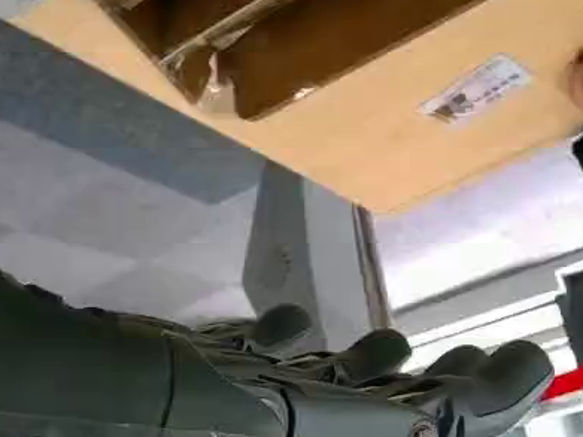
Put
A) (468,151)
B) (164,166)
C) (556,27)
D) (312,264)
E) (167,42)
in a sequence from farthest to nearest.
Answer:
(164,166), (312,264), (468,151), (556,27), (167,42)

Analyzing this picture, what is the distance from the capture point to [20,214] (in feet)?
7.212

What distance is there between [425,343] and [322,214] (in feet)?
8.457

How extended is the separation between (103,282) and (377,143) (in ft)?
7.978

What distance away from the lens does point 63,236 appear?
237.8 cm

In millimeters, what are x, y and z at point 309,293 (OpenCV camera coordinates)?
(42, 158, 1386)

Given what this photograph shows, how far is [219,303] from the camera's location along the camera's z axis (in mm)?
3254

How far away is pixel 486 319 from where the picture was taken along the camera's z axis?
360.5 cm

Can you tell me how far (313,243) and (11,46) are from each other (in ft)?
2.674

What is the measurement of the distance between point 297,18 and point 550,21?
0.873 ft

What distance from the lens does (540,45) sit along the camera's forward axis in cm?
46.4

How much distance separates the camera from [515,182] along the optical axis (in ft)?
8.051

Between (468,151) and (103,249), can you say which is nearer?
(468,151)

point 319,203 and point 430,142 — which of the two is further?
point 319,203

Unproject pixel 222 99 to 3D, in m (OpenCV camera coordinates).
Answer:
(-0.028, -0.050, 0.275)

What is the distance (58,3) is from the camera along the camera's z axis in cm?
39.0

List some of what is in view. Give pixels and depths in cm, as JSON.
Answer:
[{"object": "small white card", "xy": [476, 87], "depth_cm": 50.6}]

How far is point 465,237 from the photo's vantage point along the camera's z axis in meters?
2.913
